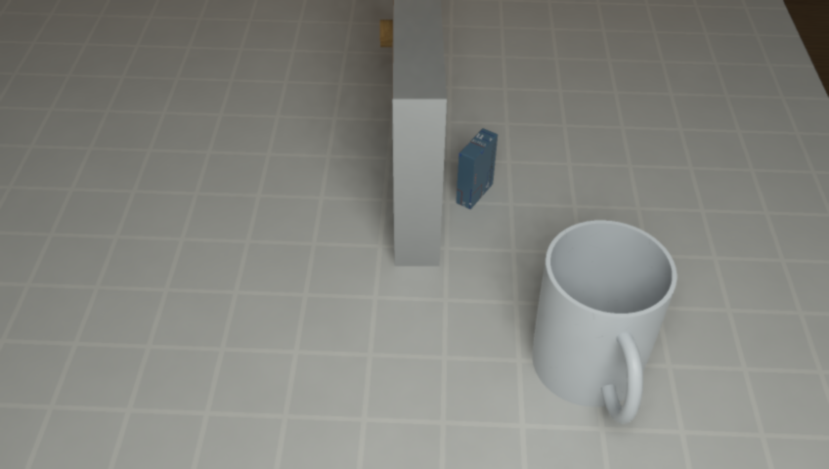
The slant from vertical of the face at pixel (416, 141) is 0 degrees.
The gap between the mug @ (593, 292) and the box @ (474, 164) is 0.14 meters.
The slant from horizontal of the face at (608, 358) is 89 degrees.
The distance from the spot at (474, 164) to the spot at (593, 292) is 0.15 meters.
